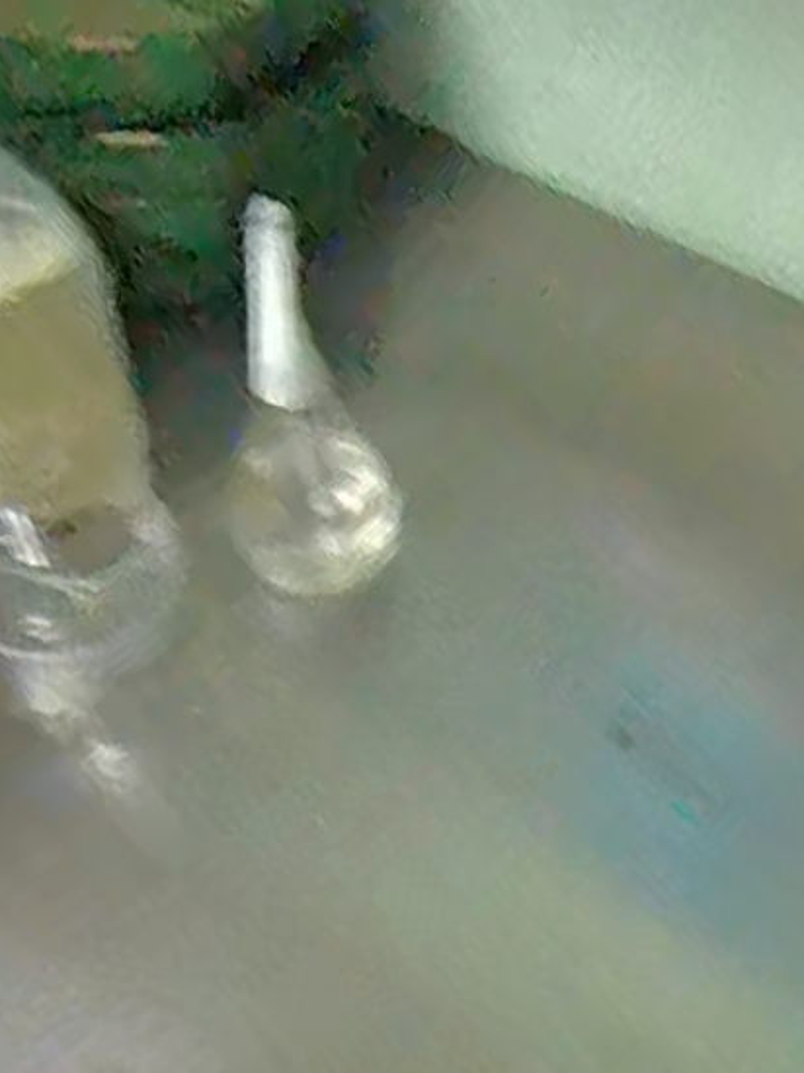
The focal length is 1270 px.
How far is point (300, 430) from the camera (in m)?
0.620
